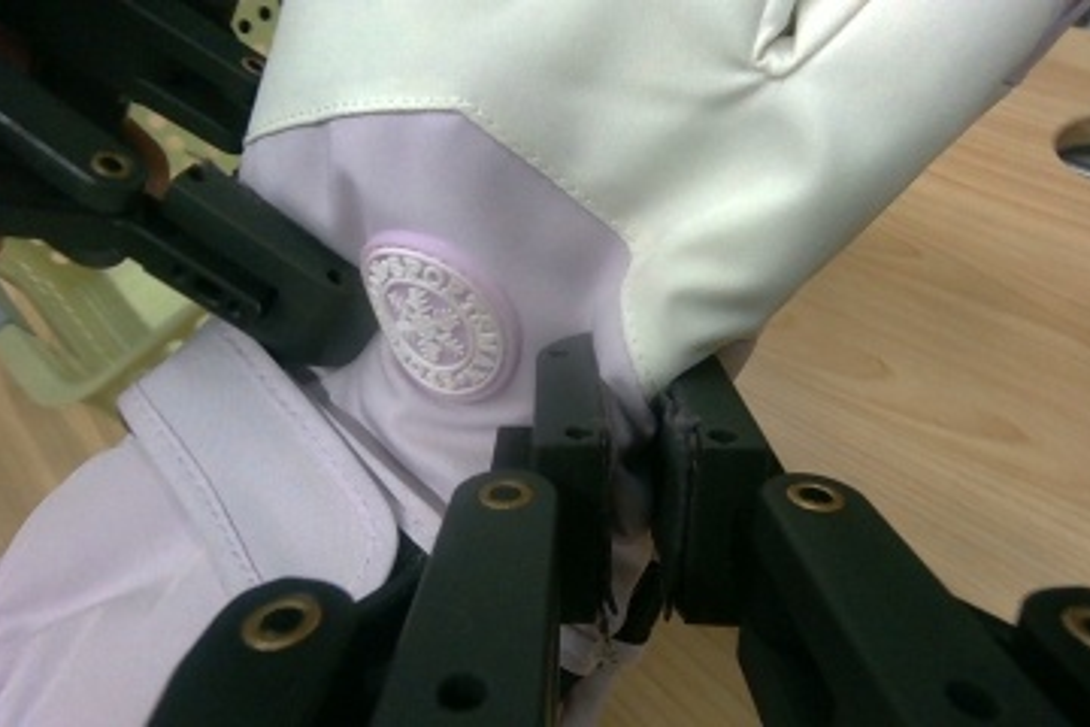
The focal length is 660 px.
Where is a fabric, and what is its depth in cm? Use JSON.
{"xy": [576, 165], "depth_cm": 8.8}
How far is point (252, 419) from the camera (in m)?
0.126
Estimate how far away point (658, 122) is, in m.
0.085
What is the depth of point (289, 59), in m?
0.097
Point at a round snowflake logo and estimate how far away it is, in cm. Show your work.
Pixel: (443, 316)
Endpoints: (366, 248), (499, 381)
Size in pixels = √((499 - 366)² + (381 - 248)²) = 188 px
True size ≈ 2.9 cm
Depth = focal length × true size / size in pixels = 660 × 2.9 / 188 = 10.2 cm
